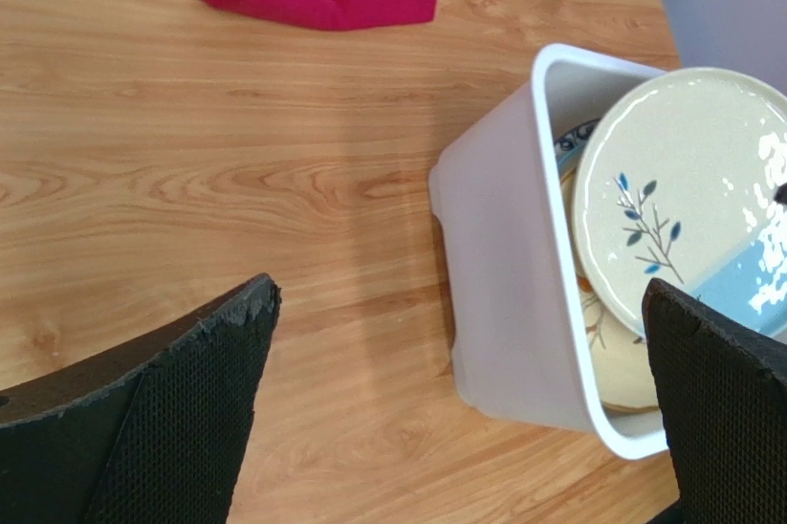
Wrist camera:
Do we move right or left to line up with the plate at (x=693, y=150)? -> right
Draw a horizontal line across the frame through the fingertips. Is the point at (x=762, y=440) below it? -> yes
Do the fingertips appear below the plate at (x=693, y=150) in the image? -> yes
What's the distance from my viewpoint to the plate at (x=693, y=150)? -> 0.459 meters
